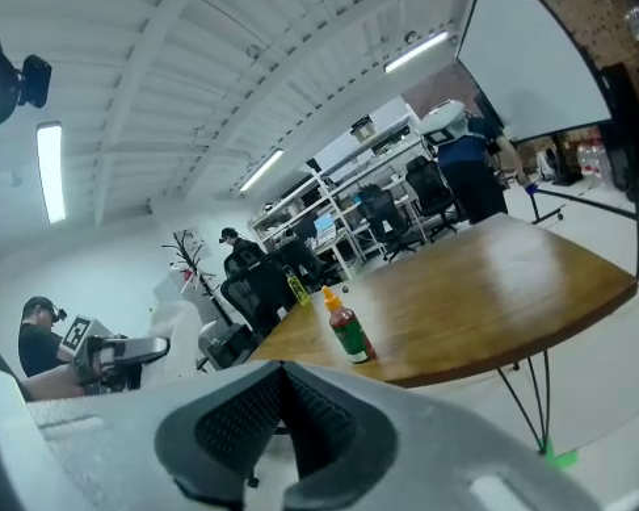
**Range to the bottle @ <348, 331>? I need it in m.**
~0.37 metres

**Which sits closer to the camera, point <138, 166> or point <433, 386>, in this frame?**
point <433, 386>

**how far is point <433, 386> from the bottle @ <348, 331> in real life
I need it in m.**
~0.18 metres

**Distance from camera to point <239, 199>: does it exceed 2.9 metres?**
yep

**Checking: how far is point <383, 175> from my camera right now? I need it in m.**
~4.08 metres

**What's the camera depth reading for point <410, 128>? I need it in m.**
~3.18 metres

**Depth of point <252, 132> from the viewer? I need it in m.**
~2.90 metres

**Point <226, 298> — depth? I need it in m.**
~1.14 metres

